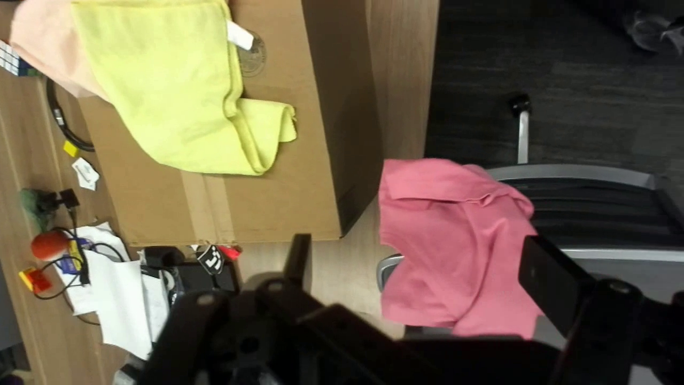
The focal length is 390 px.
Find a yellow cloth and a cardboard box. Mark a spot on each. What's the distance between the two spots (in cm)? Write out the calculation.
Yellow cloth: at (160, 51), depth ~ 43.1 cm
Cardboard box: at (307, 70), depth ~ 42.7 cm
Offset in the image plane ~ 16.3 cm
Depth offset = 43.1 - 42.7 = 0.4 cm
Total distance = sqrt(offset in the image plane**2 + depth offset**2) = sqrt(16.3**2 + 0.4**2) = 16.3 cm
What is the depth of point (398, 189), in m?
0.393
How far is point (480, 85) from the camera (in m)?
1.276
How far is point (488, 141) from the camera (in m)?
1.321
